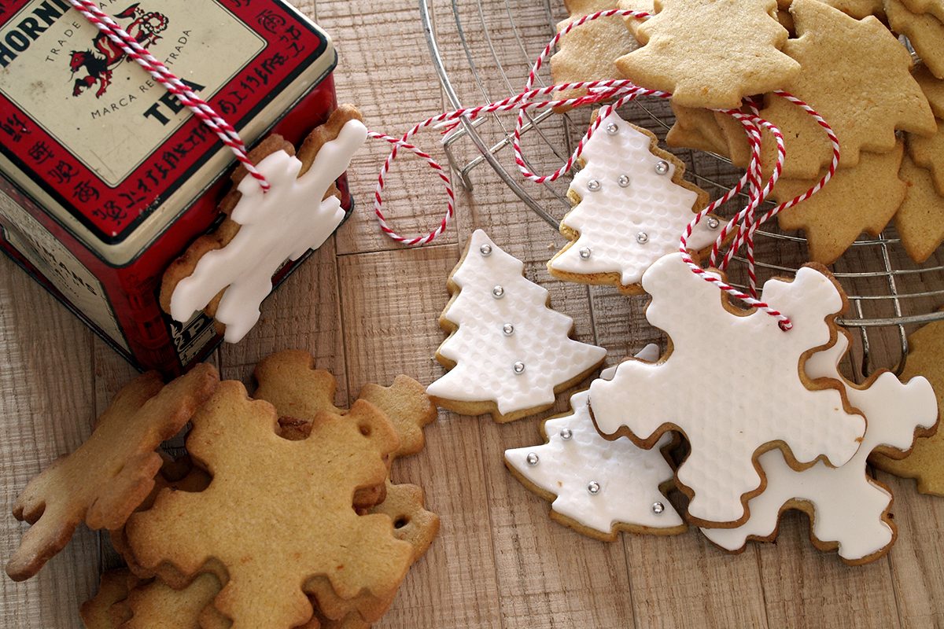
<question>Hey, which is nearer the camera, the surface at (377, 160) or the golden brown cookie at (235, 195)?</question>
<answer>the golden brown cookie at (235, 195)</answer>
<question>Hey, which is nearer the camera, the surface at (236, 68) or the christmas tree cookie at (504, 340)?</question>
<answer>the surface at (236, 68)</answer>
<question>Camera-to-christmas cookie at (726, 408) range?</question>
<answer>about 51 centimetres</answer>
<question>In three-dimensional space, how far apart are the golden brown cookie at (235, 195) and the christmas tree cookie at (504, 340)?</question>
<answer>about 12 centimetres</answer>
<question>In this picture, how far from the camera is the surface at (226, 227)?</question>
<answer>about 48 centimetres</answer>
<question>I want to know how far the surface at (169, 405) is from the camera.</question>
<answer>about 50 centimetres</answer>
